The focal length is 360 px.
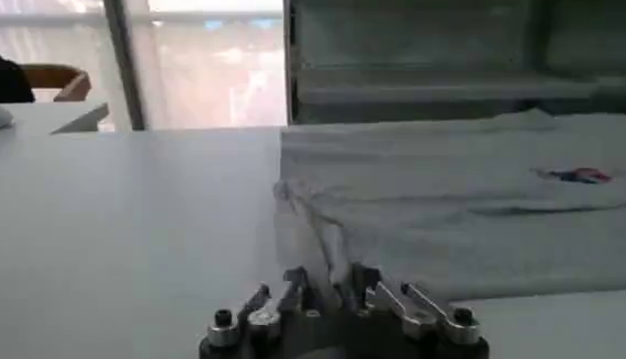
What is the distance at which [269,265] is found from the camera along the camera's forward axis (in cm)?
23.7

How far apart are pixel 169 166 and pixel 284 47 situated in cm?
61.2

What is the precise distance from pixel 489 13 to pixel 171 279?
1485mm

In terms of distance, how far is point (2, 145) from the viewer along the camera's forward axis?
0.46m

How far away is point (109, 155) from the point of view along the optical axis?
0.42m

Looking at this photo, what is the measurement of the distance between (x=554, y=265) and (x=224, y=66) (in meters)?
1.51

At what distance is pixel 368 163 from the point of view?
0.39 meters

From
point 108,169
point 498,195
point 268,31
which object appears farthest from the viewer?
point 268,31

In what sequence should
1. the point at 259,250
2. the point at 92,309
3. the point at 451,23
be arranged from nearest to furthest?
the point at 92,309 < the point at 259,250 < the point at 451,23

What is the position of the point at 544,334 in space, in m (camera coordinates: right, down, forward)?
(0.117, 0.078, 0.181)

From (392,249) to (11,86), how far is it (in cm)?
163.5

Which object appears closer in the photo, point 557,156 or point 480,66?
point 557,156

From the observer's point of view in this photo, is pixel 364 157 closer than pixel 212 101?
Yes

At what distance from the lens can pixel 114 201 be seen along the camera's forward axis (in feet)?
1.05

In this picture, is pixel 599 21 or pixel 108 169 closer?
pixel 108 169

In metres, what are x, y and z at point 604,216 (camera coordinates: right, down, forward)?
(0.222, 0.029, 0.275)

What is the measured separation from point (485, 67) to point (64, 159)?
134.5 cm

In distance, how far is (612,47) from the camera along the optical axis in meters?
1.06

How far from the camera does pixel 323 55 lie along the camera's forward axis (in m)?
1.35

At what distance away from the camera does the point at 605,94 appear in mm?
1084

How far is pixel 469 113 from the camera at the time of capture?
1.45 m

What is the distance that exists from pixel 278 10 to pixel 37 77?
977mm

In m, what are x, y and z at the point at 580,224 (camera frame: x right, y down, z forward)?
(0.196, 0.033, 0.265)
